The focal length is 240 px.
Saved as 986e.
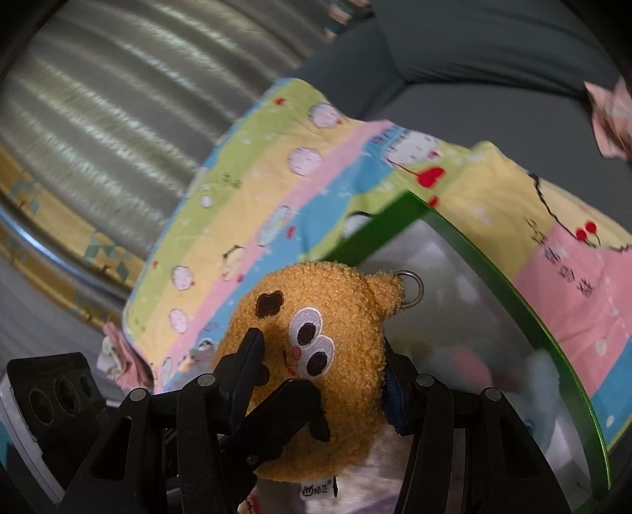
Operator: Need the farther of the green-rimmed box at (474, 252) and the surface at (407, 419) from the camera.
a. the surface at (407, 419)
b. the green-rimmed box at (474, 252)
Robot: b
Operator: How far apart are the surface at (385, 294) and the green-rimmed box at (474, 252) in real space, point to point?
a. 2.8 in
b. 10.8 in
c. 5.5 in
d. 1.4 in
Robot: a
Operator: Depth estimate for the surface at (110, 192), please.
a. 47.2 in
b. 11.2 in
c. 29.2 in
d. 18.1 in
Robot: c
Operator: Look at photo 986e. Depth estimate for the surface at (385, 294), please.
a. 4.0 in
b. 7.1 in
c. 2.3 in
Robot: a
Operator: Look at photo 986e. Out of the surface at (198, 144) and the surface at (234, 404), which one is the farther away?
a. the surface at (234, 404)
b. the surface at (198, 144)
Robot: b
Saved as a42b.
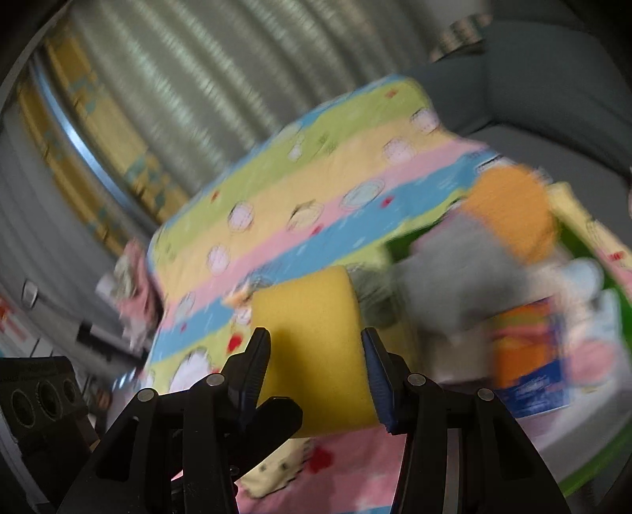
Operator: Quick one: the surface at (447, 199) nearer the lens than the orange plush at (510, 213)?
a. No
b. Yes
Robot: a
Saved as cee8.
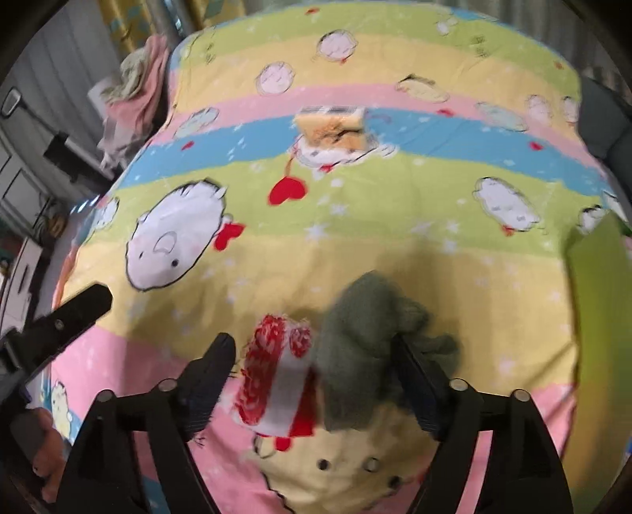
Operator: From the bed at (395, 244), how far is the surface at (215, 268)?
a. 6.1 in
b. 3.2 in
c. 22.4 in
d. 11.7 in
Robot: a
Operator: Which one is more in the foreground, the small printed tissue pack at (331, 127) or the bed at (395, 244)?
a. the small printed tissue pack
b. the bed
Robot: b
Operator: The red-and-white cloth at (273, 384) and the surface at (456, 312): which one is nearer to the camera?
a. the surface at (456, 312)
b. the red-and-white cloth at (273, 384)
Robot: b
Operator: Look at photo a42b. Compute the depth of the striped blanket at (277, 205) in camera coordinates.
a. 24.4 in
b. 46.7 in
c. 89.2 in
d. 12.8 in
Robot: a
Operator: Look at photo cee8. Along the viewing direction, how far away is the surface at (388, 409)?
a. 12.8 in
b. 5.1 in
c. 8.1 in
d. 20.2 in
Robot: b
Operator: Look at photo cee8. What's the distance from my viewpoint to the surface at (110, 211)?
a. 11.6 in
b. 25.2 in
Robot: a
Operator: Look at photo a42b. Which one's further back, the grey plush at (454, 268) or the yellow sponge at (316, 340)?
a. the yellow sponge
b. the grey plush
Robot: b
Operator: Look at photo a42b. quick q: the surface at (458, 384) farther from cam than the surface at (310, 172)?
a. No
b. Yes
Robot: a
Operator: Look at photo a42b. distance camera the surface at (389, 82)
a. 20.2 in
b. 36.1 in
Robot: a
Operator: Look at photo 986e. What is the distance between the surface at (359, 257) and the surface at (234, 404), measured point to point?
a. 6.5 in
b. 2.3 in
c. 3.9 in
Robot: a
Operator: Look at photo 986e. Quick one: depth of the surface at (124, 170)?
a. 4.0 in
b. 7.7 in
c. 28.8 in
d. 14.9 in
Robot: c
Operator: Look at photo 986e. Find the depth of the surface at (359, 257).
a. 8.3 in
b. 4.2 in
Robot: a
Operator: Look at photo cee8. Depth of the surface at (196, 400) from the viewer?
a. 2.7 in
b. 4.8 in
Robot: a
